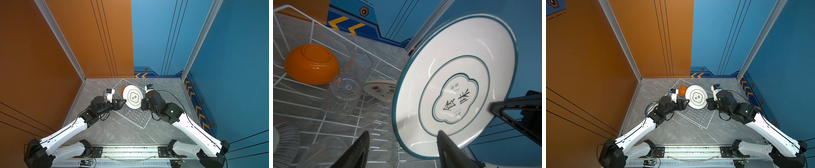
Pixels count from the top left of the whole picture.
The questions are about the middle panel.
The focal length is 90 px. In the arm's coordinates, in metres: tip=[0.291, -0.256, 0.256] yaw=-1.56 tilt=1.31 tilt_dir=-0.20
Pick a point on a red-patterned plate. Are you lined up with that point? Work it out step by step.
Red-patterned plate: at (381, 90)
Spot straight below the gripper: (399, 138)
Offset right in the image ≈ 0.028 m, ignoring height (the point only appears left of the landing spot because of the viewpoint)
Offset up in the image ≈ 0.170 m
Image right, in the arm's axes = (cos(yaw), sin(yaw)) = (cos(-1.56), sin(-1.56)) = (0.011, -1.000)
Image up, in the arm's axes = (-sin(yaw), cos(yaw)) = (1.000, 0.011)
Move = offset right × image right + offset up × image up = 0.028 × (0.011, -1.000) + 0.170 × (1.000, 0.011) = (0.170, -0.026) m
Target = tip + move = (0.291, -0.256) + (0.170, -0.026) = (0.461, -0.282) m
Length of the move = √(0.170² + (-0.026)²) = 0.172 m
Lined up (within 0.02 m)? 0.172 ≥ 0.02, so no
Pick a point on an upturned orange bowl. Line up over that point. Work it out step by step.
Upturned orange bowl: at (311, 65)
Spot straight below the gripper: (399, 138)
Offset right in the image ≈ -0.151 m
Offset up in the image ≈ 0.160 m
Image right, in the arm's axes = (cos(yaw), sin(yaw)) = (cos(-1.56), sin(-1.56)) = (0.011, -1.000)
Image up, in the arm's axes = (-sin(yaw), cos(yaw)) = (1.000, 0.011)
Move = offset right × image right + offset up × image up = -0.151 × (0.011, -1.000) + 0.160 × (1.000, 0.011) = (0.158, 0.153) m
Target = tip + move = (0.291, -0.256) + (0.158, 0.153) = (0.449, -0.103) m
Length of the move = √(0.158² + 0.153²) = 0.220 m
Lined up before the move (within 0.02 m)? 0.220 ≥ 0.02, so no
